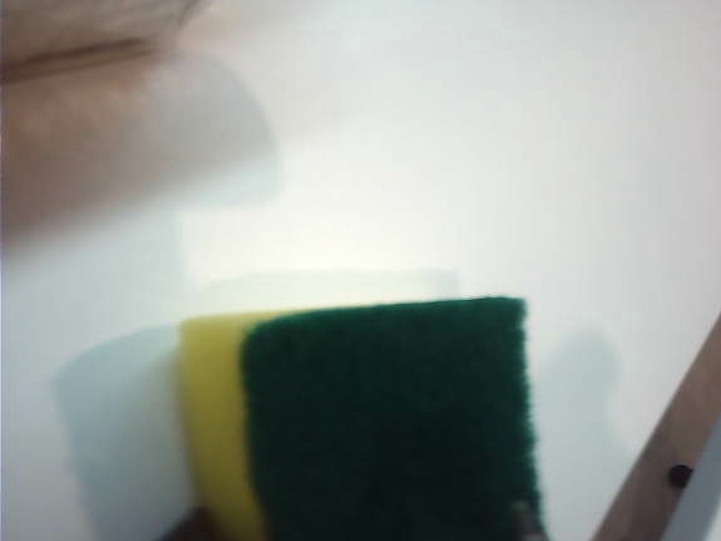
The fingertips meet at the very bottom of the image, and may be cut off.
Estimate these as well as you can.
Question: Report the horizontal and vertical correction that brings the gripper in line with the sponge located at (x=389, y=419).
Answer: 0.005 meters right, then 0.011 meters up

